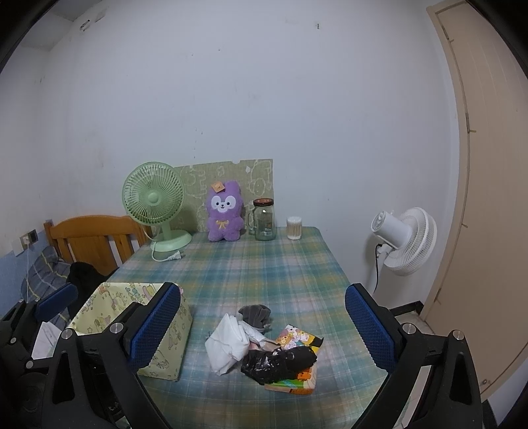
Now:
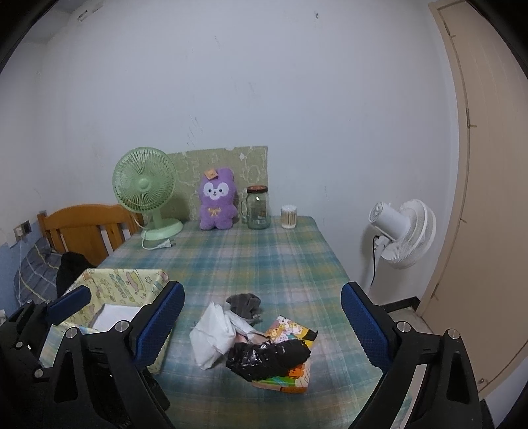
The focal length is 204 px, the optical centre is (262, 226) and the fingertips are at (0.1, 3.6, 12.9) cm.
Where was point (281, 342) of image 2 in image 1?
[290, 348]
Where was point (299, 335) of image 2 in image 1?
[306, 342]
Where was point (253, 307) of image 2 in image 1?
[264, 317]
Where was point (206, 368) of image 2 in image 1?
[221, 373]
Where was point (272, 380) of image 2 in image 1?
[282, 383]
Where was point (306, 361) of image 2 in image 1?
[312, 365]
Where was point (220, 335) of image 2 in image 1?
[235, 343]
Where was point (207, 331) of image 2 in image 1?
[222, 340]
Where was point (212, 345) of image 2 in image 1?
[228, 353]
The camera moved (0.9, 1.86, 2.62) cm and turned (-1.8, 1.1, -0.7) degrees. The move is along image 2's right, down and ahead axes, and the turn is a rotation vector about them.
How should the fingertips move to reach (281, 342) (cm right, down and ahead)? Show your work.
In image 1: (290, 348)
Lens distortion: too large to triangulate
Estimated depth ≈ 23.0 cm
Right of the camera ≈ 2.4 cm
Down from the camera ≈ 14.7 cm
From the fingertips = (right, down, depth) − fingertips = (2.4, 14.7, 23.0) − (0.1, 3.6, 12.9) = (2.3, 11.1, 10.1) cm
Is that point where the fingertips would close? no
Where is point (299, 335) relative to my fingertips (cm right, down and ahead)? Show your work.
In image 1: (306, 342)
Lens distortion: too large to triangulate
Estimated depth ≈ 27.2 cm
Right of the camera ≈ 5.6 cm
Down from the camera ≈ 16.4 cm
From the fingertips = (right, down, depth) − fingertips = (5.6, 16.4, 27.2) − (0.1, 3.6, 12.9) = (5.5, 12.8, 14.3) cm
Is that point where the fingertips would close? no
